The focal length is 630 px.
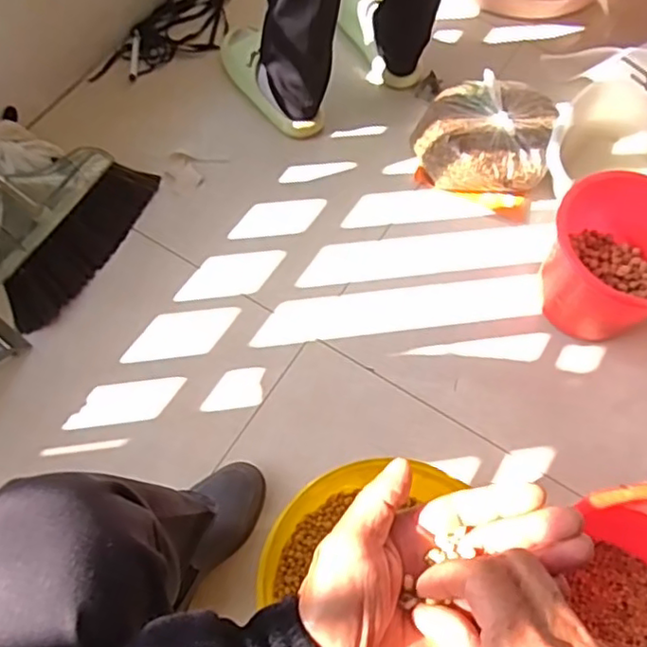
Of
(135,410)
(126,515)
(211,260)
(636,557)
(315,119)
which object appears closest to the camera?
(126,515)

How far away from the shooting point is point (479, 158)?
3.389ft

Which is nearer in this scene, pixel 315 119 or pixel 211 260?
pixel 211 260

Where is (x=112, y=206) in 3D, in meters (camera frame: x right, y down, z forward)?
(-0.324, -0.177, 0.987)

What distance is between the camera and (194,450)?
886 millimetres

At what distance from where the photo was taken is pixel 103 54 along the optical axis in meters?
1.149

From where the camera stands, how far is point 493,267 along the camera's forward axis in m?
1.061

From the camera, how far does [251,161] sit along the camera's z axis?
1.098m

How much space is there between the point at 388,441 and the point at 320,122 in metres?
0.572

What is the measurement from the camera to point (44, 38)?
1.053 metres

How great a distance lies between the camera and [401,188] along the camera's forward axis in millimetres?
1114

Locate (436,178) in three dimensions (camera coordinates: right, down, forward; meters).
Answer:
(0.188, -0.240, 1.077)

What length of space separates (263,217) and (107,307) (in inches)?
11.32

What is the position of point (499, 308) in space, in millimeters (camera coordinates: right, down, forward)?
(279, -23, 1010)

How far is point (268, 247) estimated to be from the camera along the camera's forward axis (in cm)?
103.0

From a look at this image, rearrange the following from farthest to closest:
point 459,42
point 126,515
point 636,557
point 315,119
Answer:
point 459,42 > point 315,119 > point 636,557 > point 126,515

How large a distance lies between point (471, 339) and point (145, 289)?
506 mm

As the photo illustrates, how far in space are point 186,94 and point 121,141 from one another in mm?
149

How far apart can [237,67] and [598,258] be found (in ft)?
2.274

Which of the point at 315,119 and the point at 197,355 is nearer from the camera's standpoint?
the point at 197,355

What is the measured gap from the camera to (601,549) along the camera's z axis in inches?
30.99

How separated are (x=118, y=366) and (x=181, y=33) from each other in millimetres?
658

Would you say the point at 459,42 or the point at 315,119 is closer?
the point at 315,119
